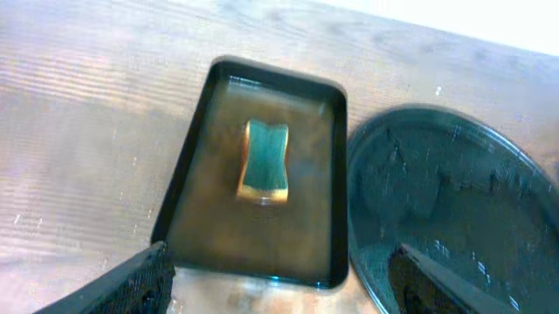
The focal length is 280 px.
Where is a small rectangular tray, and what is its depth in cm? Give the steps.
Pixel: (278, 242)
Endpoints: (179, 157), (345, 182)
Apparent span = √((345 − 179)² + (182 − 157)²) = 168 px
Real span ≈ 19.4 cm
Distance = focal length × real span ÷ apparent span = 280 × 19.4 ÷ 168 = 32.3 cm
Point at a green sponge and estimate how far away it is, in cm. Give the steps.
Pixel: (263, 188)
Endpoints: (242, 160), (284, 164)
Apparent span = √((284 − 242)² + (164 − 160)²) = 42 px
Real span ≈ 4.7 cm
Distance = focal length × real span ÷ apparent span = 280 × 4.7 ÷ 42 = 31.3 cm
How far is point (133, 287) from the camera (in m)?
0.073
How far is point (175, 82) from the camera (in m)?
0.386
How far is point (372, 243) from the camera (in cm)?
32.9
